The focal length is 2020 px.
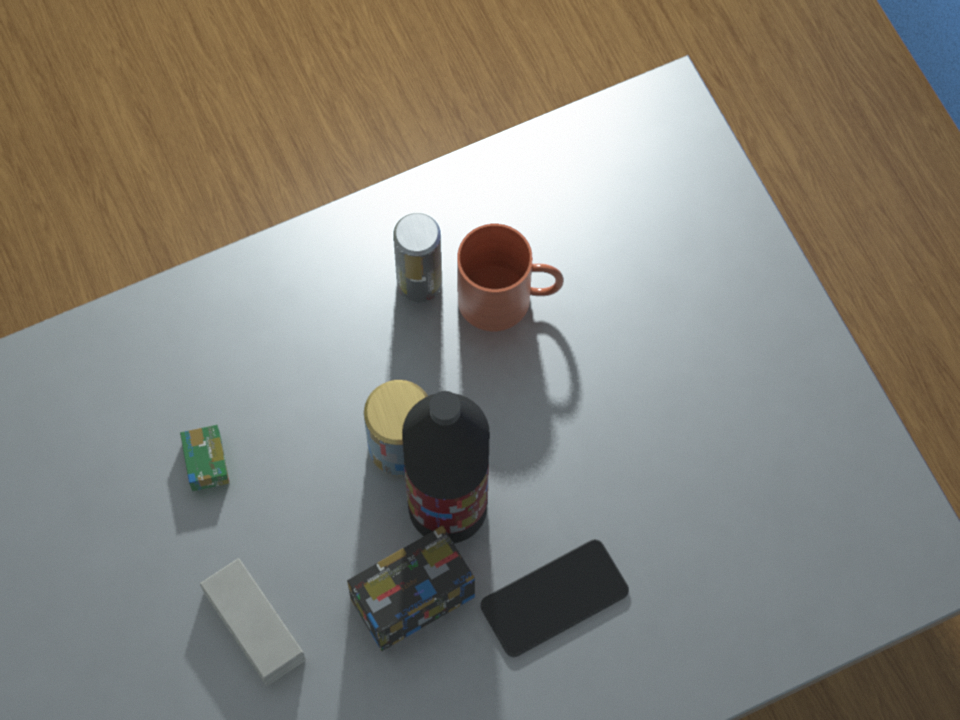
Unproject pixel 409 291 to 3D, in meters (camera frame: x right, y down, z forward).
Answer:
(-0.080, -0.078, 2.292)

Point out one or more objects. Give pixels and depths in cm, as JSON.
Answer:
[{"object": "can", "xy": [389, 422], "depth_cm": 214.6}, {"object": "mug", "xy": [498, 268], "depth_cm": 233.2}]

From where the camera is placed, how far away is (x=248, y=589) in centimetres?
215.2

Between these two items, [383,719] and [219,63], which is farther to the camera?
[219,63]

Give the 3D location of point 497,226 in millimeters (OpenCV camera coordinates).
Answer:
(19, -148, 2237)

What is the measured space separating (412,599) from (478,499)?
0.410 feet

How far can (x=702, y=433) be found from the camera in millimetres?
2261

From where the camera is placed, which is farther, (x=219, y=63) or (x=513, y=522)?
(x=219, y=63)

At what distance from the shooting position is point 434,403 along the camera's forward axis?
1.940 metres

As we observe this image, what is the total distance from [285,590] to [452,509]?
22.5 centimetres

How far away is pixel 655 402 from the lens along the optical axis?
227.5 centimetres

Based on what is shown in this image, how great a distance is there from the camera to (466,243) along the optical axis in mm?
2241

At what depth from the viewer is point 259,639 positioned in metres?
2.131

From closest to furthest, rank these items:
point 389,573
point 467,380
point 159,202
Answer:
point 389,573
point 467,380
point 159,202

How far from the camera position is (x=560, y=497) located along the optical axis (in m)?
2.231

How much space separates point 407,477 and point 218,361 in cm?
32.7

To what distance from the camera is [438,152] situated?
10.242 ft

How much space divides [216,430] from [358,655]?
0.295 m
